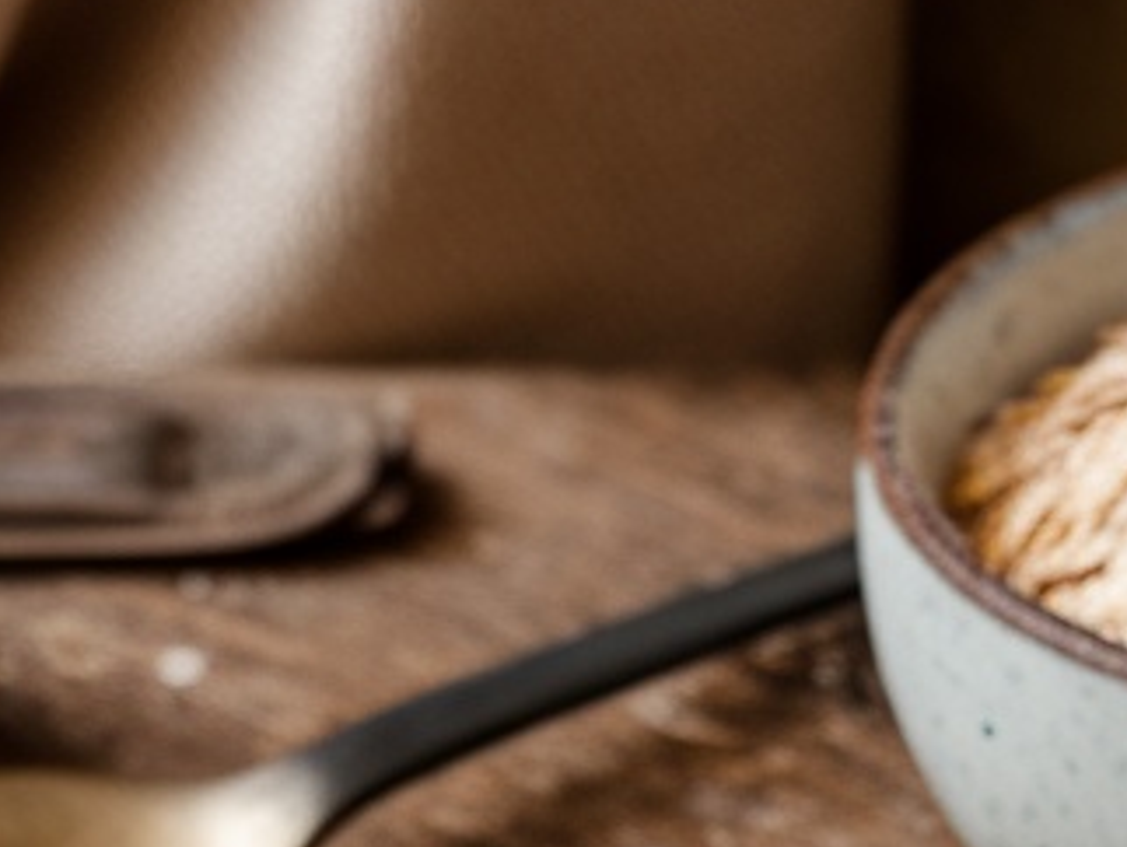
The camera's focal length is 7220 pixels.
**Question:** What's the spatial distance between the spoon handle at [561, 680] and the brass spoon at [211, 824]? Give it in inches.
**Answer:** As the crow flies, the spoon handle at [561, 680] to the brass spoon at [211, 824] is 1.9 in.

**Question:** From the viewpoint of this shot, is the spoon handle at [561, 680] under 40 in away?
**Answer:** yes

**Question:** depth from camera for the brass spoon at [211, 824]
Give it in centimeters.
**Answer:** Measured from the camera, the brass spoon at [211, 824] is 79.2 cm away.

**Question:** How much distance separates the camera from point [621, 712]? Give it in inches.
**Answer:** The camera sees point [621, 712] at a depth of 33.1 in.

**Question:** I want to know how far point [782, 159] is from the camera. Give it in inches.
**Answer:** The range from the camera to point [782, 159] is 40.2 in.

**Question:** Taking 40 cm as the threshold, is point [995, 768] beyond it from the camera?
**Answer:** yes

